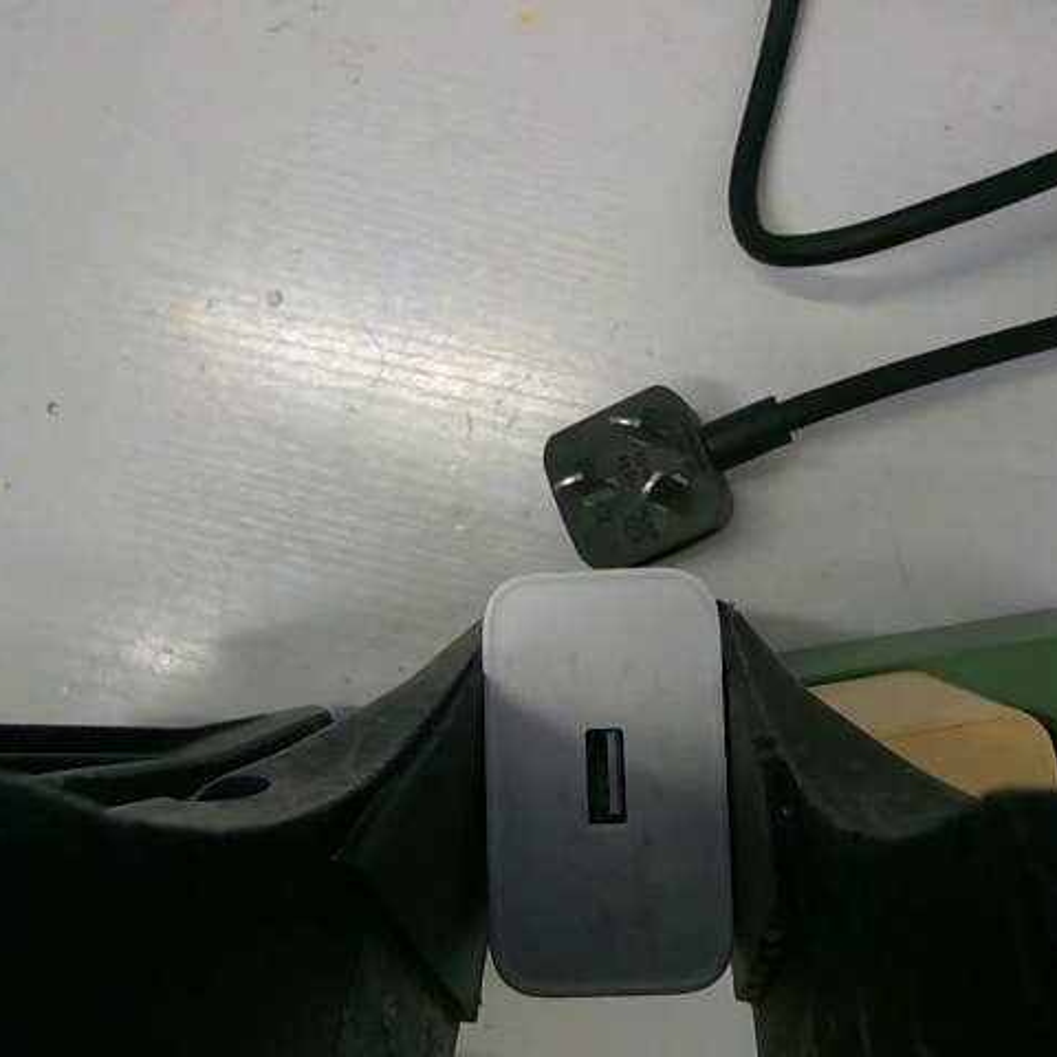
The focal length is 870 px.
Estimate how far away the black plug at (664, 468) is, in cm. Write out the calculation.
Actual span ≈ 5.3 cm
Edges: (562, 518), (778, 414)
Span in pixels = √((778 - 562)² + (518 - 414)²) = 240 px
Depth = focal length · actual span / span in pixels = 870 · 5.3 / 240 = 19.2 cm
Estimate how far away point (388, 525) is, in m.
0.21
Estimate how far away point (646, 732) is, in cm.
11.4
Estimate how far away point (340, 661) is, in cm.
20.8
